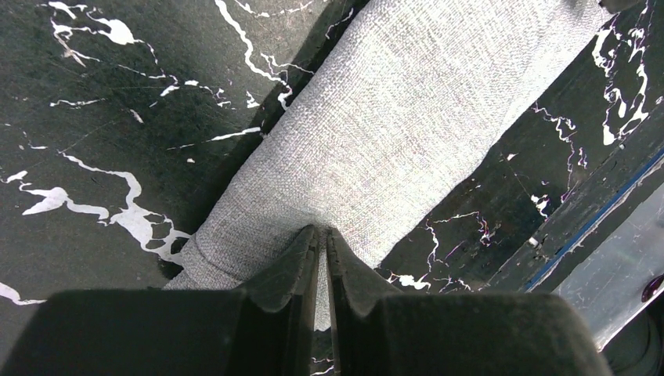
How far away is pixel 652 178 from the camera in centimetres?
30.4

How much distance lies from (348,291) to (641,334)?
0.940 meters

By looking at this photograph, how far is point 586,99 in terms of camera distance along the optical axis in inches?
7.90

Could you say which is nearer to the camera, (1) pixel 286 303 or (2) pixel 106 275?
(1) pixel 286 303

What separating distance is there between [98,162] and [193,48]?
4.7 centimetres

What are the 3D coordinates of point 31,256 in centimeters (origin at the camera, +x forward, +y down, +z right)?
(11.2, 2.2, -9.8)

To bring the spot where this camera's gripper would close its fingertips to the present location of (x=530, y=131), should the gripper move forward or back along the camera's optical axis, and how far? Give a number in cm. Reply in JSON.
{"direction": "forward", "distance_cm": 4.3}

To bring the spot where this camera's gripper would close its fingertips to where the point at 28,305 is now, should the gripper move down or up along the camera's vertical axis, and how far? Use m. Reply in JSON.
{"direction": "down", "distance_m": 0.023}

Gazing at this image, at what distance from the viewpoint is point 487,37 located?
0.122 metres

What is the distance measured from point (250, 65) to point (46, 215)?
81 mm

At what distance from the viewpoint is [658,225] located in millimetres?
391

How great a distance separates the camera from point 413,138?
0.130 meters

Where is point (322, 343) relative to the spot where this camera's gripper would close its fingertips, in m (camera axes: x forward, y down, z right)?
(0.063, 0.078, 0.000)

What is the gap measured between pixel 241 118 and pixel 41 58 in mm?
55

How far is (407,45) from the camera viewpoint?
0.114 m

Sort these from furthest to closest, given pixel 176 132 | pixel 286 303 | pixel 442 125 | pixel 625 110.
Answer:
pixel 625 110 → pixel 442 125 → pixel 176 132 → pixel 286 303

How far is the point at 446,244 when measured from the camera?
21.6 centimetres

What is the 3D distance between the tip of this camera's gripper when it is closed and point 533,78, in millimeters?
118

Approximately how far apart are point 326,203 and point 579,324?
0.101 metres

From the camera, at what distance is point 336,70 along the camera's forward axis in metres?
0.112

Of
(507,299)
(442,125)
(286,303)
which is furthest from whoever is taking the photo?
(442,125)

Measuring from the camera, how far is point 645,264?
45.7 centimetres

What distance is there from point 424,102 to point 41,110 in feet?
0.394

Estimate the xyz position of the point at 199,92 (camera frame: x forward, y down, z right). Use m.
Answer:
(0.108, -0.032, -0.041)

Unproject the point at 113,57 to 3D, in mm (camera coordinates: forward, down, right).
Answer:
(94, -38, -60)

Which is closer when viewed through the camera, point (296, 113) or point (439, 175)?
point (296, 113)

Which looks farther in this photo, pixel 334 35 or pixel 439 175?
pixel 439 175
